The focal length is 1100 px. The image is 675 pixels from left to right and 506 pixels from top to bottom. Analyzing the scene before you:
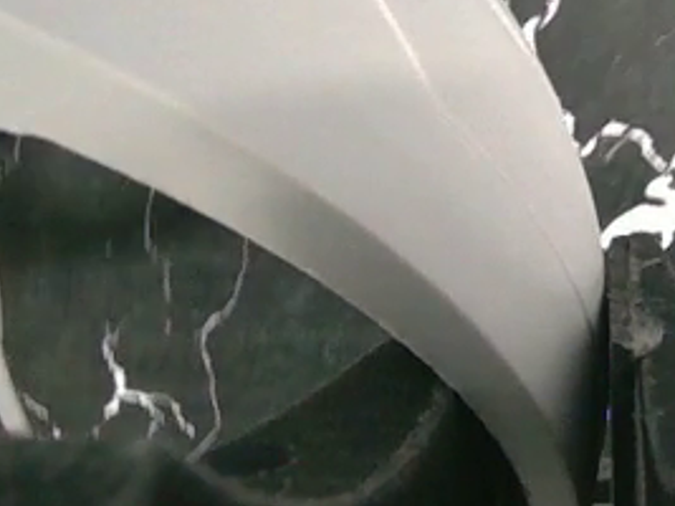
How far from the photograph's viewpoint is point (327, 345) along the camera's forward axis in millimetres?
288

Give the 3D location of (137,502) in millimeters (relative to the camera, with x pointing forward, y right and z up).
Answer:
(39, -6, -8)

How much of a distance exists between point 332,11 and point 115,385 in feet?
0.697

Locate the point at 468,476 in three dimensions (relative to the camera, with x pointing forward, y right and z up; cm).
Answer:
(9.0, 1.1, -1.8)

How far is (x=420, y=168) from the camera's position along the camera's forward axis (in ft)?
0.295

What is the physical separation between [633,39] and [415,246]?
0.155 meters

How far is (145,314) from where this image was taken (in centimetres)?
27.3

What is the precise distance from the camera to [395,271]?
0.287 feet

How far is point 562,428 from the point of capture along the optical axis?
0.349 feet

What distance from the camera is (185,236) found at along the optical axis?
10.08 inches

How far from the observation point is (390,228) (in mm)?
86

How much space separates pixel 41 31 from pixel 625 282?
2.62 inches

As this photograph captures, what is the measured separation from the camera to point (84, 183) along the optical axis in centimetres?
24.3

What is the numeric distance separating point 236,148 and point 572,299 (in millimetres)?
42

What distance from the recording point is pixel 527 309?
10.0cm

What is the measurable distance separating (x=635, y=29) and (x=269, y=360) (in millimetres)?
125

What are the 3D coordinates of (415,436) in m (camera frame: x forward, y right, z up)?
(0.082, 0.006, -0.013)
